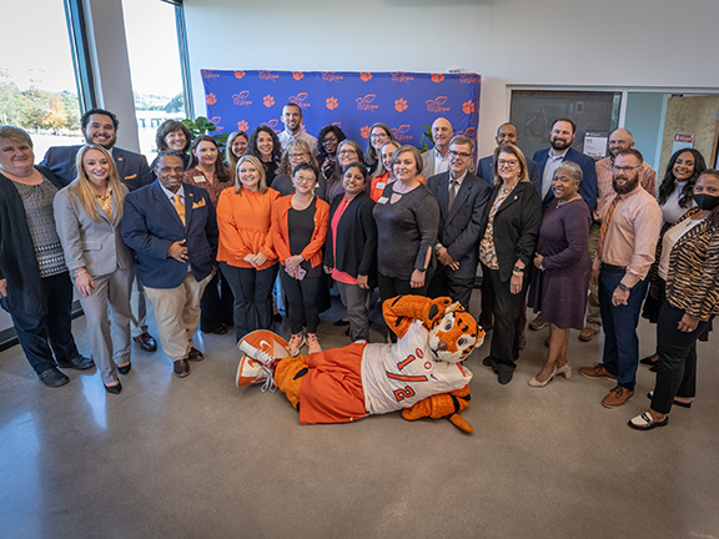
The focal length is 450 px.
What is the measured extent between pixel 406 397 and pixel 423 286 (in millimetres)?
876

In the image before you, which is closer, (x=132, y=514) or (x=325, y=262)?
(x=132, y=514)

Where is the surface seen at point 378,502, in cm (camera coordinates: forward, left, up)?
(227, -10, -117)

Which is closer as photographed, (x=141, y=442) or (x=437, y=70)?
(x=141, y=442)

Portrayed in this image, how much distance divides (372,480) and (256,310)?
5.85 ft

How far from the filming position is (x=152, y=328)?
4.29m

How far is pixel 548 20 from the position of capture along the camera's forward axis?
495 cm

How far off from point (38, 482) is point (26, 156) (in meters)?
2.02

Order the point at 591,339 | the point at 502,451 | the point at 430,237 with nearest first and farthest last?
the point at 502,451 < the point at 430,237 < the point at 591,339

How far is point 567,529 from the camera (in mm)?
2101

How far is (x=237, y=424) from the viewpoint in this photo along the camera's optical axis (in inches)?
114

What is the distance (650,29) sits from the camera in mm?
4799

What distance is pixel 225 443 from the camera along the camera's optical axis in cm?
272

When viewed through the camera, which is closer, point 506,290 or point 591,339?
point 506,290

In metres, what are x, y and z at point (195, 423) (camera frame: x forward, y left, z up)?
(2.91, 1.05, -0.99)

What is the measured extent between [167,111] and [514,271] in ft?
16.3

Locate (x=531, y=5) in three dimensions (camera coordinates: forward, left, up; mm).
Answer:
(4950, -1882, 2893)

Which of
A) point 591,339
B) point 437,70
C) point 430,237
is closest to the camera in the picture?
point 430,237

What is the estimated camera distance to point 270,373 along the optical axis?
3.19 meters

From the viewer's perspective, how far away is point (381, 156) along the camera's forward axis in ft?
12.4

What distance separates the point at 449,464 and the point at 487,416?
1.83 feet

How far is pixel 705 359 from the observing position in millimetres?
3666

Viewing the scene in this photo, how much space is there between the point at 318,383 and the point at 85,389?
1.80m
